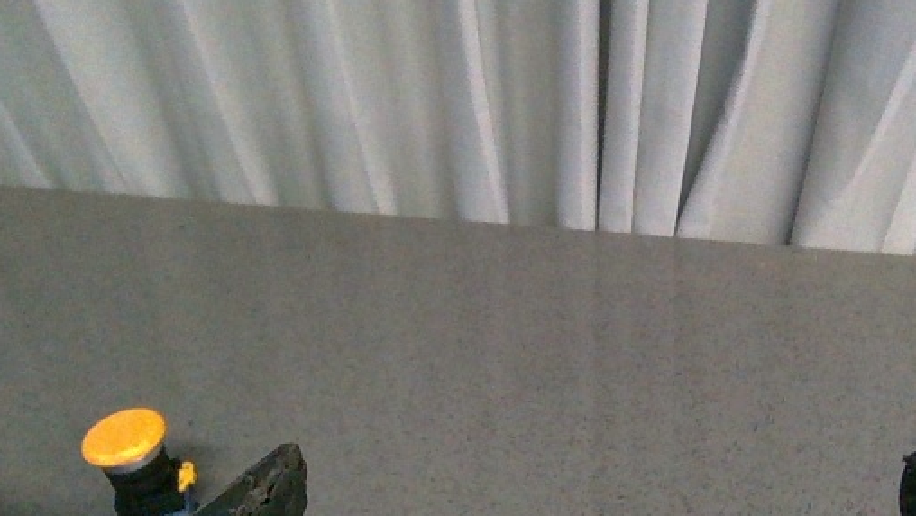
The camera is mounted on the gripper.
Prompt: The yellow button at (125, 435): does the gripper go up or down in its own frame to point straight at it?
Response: Down

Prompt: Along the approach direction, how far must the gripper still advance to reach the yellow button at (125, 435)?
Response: 7.4in

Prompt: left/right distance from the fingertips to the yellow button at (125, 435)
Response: Left by 8.3in

